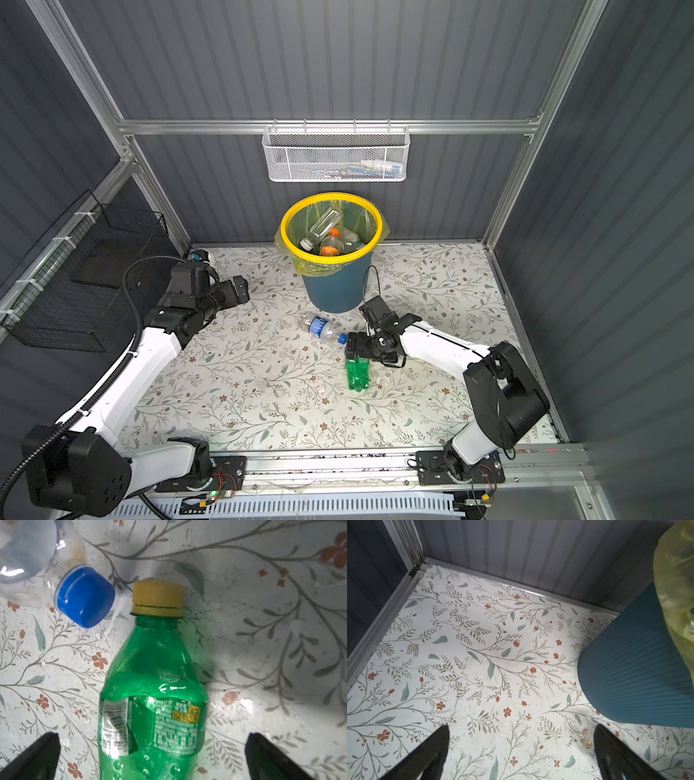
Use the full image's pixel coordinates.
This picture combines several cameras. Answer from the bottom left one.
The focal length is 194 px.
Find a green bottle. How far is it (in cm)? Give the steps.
Position in the image: (149, 703)
Opposite edges: (100, 694), (208, 699)
Span in pixels = √((208 − 100)² + (699 − 694)²) = 108 px
Physical span ≈ 6.0 cm
Depth = focal length × physical span / span in pixels = 194 × 6.0 / 108 = 10.8 cm
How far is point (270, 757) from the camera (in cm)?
7.5
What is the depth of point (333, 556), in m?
0.095
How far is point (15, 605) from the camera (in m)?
0.186
